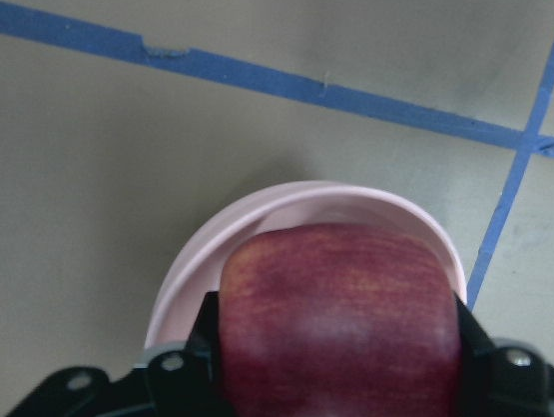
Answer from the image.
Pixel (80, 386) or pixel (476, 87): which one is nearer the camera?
pixel (80, 386)

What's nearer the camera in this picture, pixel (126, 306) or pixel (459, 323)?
pixel (459, 323)

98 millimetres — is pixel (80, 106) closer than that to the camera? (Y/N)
N

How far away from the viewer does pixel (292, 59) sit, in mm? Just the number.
183

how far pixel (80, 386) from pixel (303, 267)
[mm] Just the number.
59

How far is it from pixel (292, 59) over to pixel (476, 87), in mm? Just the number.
92

